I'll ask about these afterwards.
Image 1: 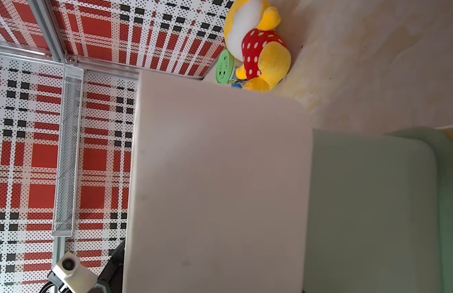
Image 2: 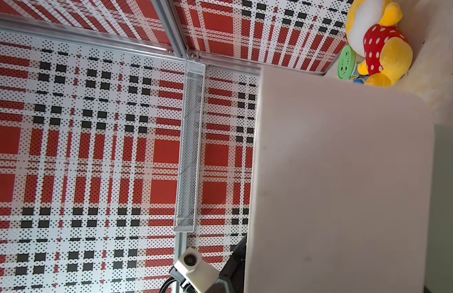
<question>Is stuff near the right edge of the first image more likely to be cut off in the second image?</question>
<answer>yes</answer>
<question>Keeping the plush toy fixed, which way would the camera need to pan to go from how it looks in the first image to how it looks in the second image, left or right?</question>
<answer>left</answer>
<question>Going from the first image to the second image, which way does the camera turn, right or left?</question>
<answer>left</answer>
